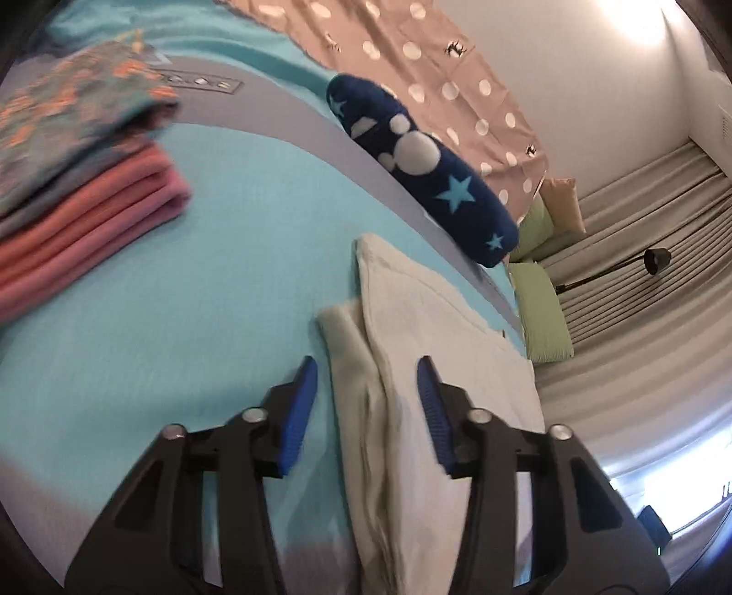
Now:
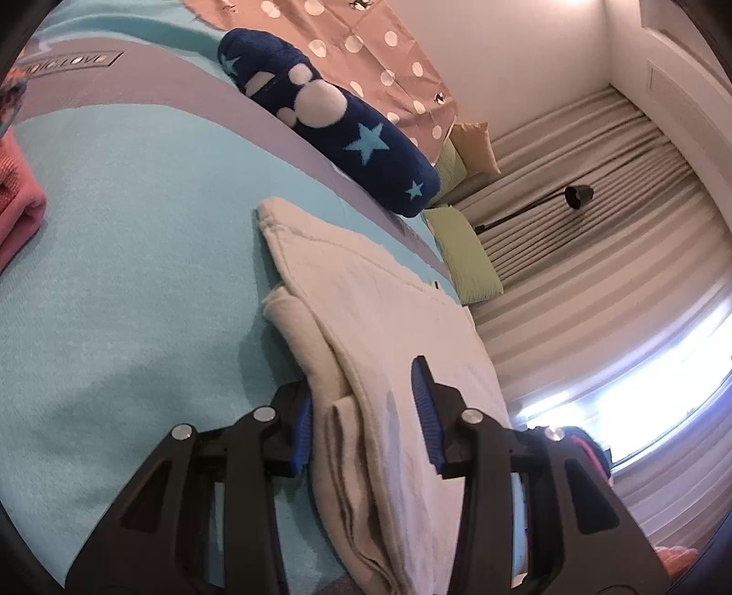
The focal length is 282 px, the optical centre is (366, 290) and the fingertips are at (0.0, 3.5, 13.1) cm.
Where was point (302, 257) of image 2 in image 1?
[383, 284]
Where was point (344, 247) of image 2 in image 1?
[423, 282]
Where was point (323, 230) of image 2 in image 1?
[408, 266]
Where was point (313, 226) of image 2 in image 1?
[400, 262]
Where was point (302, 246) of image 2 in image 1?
[386, 276]
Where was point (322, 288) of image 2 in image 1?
[391, 311]
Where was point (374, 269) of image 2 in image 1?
[444, 305]
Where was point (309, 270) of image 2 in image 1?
[385, 296]
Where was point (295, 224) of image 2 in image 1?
[386, 257]
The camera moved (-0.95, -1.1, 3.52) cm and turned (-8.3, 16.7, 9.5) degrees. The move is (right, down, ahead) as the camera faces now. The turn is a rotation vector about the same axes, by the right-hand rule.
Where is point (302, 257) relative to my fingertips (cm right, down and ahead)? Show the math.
Same point in image 1: (383, 284)
Lens distortion: too large to triangulate
Depth by eye ≈ 14.0 cm
Right of the camera = (x - centre x) · depth / focal length = (302 - 366) · 14.0 / 282 = -3.2 cm
Down from the camera = (y - centre y) · depth / focal length = (257 - 290) · 14.0 / 282 = -1.6 cm
From the fingertips = (right, down, depth) - fingertips = (-3.2, -1.6, 14.0) - (0.0, 3.5, 13.1) = (-3.2, -5.1, 0.9) cm
Between the fingers? no
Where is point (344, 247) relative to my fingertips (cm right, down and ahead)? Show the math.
Same point in image 1: (423, 282)
Lens distortion: too large to triangulate
Depth by eye ≈ 18.7 cm
Right of the camera = (x - centre x) · depth / focal length = (344 - 366) · 18.7 / 282 = -1.5 cm
Down from the camera = (y - centre y) · depth / focal length = (247 - 290) · 18.7 / 282 = -2.9 cm
From the fingertips = (right, down, depth) - fingertips = (-1.5, -2.9, 18.7) - (0.0, 3.5, 13.1) = (-1.5, -6.4, 5.6) cm
Between the fingers? no
